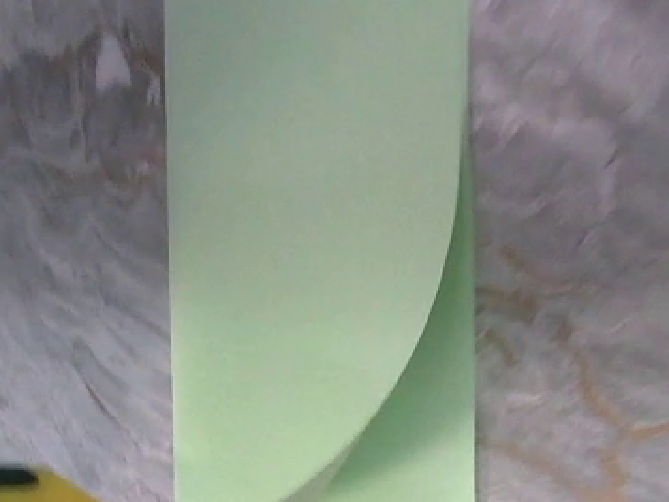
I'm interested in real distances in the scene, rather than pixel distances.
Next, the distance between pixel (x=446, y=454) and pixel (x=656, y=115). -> 8 cm
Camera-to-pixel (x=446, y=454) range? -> 15 cm
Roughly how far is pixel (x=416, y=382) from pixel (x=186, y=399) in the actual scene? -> 9 cm
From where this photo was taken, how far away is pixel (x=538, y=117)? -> 13 cm
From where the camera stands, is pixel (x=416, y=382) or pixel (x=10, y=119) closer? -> Pixel (x=416, y=382)
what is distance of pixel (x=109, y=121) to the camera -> 24 cm
